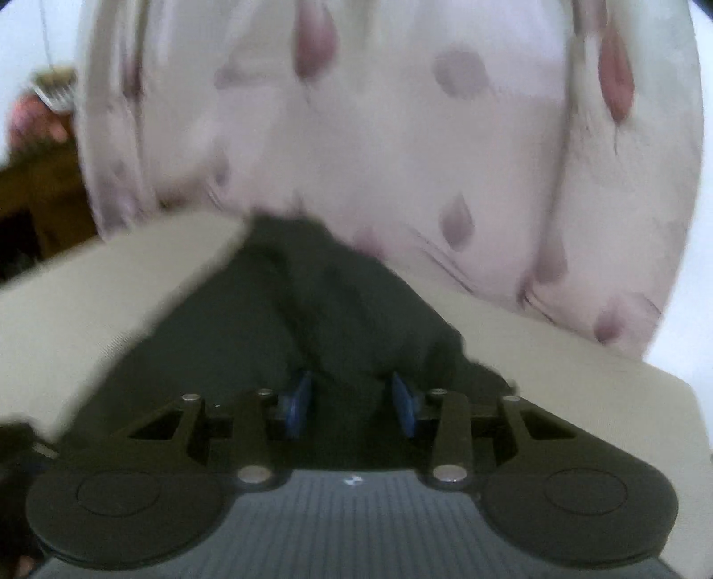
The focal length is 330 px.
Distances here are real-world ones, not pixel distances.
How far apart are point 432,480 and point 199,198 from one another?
0.830m

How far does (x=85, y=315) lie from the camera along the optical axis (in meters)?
0.354

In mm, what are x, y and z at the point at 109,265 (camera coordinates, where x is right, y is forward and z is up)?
(-425, 472, 69)

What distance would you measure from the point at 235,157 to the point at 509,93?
0.547m

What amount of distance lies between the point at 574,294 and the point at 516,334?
129mm

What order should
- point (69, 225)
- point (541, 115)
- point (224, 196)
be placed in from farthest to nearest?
point (69, 225) → point (224, 196) → point (541, 115)

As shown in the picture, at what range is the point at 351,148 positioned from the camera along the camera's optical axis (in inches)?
19.34

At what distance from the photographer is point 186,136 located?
0.623 meters

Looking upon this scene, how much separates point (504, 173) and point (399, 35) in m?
0.256

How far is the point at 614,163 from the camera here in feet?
0.992

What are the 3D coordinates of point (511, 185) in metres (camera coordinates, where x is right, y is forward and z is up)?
(0.233, 0.423, 0.172)

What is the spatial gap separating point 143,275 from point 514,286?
1.942ft

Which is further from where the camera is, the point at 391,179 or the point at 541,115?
the point at 391,179

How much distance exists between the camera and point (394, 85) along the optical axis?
409mm

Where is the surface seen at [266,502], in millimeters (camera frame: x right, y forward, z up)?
(-15, 50, -35)

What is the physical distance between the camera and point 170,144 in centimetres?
63.3

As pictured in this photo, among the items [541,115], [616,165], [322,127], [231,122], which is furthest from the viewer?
[231,122]

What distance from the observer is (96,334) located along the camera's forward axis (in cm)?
32.9

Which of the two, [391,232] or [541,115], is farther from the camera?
[391,232]

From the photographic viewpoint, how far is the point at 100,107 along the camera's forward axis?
2.306 feet

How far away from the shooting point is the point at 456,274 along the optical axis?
52.6cm

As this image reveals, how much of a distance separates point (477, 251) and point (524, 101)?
24.7 cm

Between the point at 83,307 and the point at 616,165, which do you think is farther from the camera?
the point at 83,307
